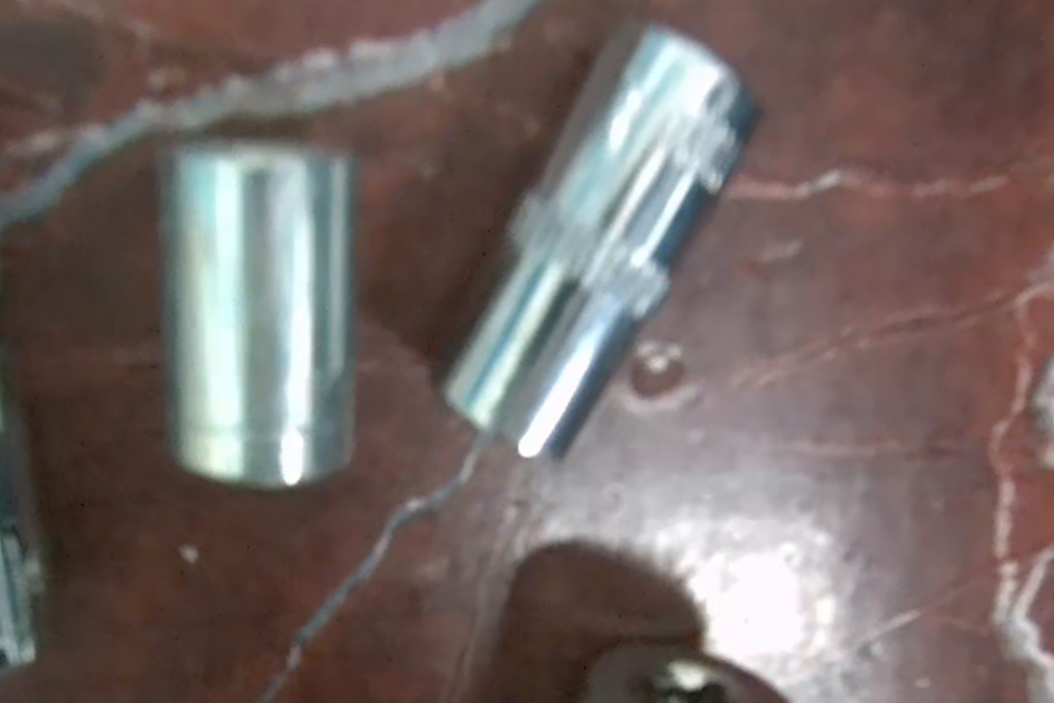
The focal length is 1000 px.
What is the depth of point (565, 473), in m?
0.08
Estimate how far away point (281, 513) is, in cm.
7.8
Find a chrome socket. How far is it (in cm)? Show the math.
Location: (660, 119)
Endpoints: (525, 201), (669, 282)
Size in pixels = √((669 − 525)² + (282 − 201)²) = 165 px
True size ≈ 1.0 cm
Depth = focal length × true size ÷ size in pixels = 1000 × 1.0 ÷ 165 = 6.1 cm
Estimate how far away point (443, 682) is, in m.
0.09
